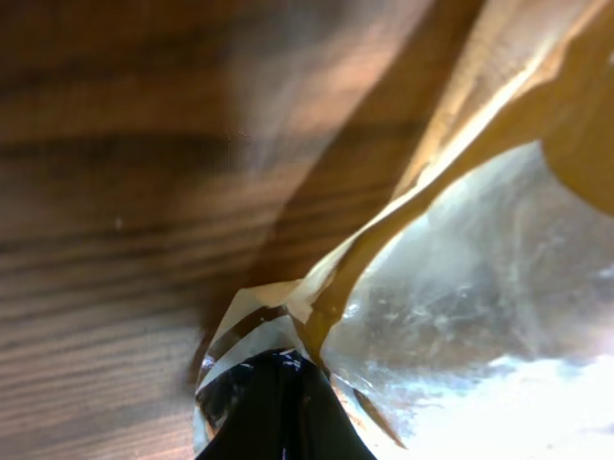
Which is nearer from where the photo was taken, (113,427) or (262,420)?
(262,420)

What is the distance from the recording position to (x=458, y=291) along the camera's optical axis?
8.3 cm

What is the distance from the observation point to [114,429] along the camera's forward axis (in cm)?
9.8

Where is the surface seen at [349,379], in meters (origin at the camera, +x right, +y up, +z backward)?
(0.009, -0.032, -0.090)

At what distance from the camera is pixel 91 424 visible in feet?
0.307

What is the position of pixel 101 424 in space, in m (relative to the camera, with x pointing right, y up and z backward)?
(-0.048, -0.046, -0.095)

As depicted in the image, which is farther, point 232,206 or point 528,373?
point 528,373

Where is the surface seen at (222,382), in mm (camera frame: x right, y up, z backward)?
(-18, -33, -89)

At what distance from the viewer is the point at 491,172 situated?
72mm

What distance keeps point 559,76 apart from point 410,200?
0.028 meters

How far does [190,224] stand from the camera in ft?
0.205

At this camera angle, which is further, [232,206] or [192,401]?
[192,401]

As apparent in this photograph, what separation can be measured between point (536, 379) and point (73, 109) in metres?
0.110

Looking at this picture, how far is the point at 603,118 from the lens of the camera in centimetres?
6.8

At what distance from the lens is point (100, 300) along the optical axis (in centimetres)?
6.8

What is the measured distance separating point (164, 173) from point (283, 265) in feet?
0.090

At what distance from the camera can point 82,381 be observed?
0.267ft

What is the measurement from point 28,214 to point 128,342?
33 millimetres

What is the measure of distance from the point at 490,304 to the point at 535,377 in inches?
1.18

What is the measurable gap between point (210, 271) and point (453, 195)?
0.044 meters

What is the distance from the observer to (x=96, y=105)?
47 millimetres
